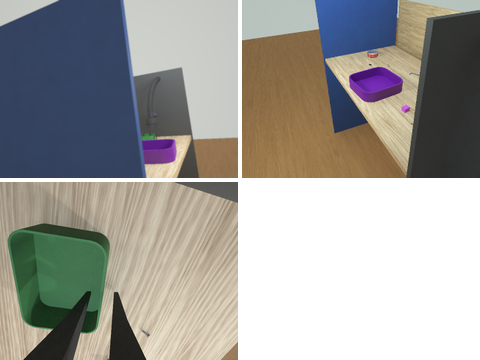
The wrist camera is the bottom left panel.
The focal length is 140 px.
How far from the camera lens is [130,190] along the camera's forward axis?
13.9 centimetres

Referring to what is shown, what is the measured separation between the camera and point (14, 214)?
0.493 ft

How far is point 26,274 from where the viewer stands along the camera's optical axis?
0.511ft

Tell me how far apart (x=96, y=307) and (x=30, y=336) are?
0.135 metres

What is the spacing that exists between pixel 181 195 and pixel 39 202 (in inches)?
5.77

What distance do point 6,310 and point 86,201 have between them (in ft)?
0.656

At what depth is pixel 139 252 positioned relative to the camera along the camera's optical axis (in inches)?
6.59

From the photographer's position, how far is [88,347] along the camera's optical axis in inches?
9.63

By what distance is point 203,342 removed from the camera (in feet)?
0.774

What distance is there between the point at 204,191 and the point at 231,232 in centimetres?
5.7

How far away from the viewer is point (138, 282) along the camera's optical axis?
0.185 metres

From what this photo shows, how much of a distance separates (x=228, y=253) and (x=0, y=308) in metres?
0.320

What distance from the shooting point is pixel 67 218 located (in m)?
0.151

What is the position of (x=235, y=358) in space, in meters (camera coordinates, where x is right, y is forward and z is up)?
(1.254, 1.502, -0.949)

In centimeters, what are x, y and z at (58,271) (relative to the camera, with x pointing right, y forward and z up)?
(-7.7, 17.7, -0.1)

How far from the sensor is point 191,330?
22.4 centimetres

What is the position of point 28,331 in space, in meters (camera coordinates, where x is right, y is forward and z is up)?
(-0.149, 0.228, -0.099)
